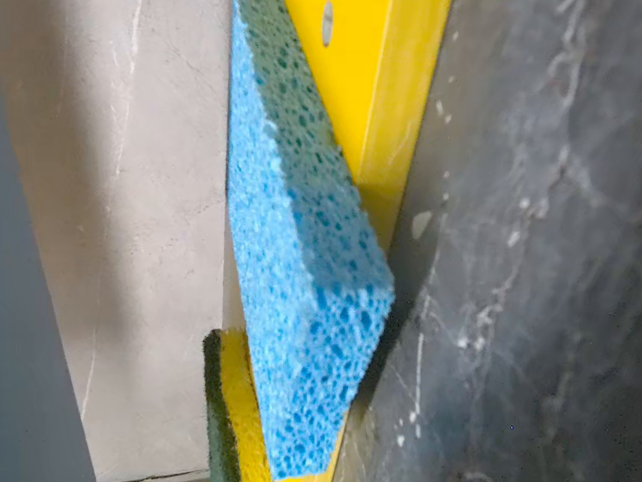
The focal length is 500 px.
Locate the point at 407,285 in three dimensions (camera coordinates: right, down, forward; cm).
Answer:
(2.0, 1.0, 11.6)

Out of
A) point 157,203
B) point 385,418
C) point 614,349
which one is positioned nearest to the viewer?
point 614,349

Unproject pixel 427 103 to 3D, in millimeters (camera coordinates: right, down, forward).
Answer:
(22, -26, 106)

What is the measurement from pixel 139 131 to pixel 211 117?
0.065 m

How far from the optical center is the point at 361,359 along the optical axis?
106 mm

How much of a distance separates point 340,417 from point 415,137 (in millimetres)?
64

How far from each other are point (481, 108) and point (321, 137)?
4.4 centimetres

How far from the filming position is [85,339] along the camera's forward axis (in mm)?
606

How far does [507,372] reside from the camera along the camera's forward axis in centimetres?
8.1

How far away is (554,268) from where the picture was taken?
0.231 ft

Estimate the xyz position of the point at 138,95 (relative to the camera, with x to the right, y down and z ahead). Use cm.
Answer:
(-15.8, -11.6, 45.8)

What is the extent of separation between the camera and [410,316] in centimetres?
11.5

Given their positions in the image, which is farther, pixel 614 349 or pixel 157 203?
pixel 157 203

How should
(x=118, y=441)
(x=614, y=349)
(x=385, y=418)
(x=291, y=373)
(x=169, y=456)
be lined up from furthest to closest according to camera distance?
(x=169, y=456) > (x=118, y=441) > (x=385, y=418) > (x=291, y=373) > (x=614, y=349)

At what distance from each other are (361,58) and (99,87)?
0.400 metres

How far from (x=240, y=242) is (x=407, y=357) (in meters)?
0.085

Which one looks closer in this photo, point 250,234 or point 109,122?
point 250,234

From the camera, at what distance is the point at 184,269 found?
57.9cm

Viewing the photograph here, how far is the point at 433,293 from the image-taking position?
0.104 metres

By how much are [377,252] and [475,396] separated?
0.031m

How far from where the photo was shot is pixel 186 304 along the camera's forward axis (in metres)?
0.609

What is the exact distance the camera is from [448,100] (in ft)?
0.319
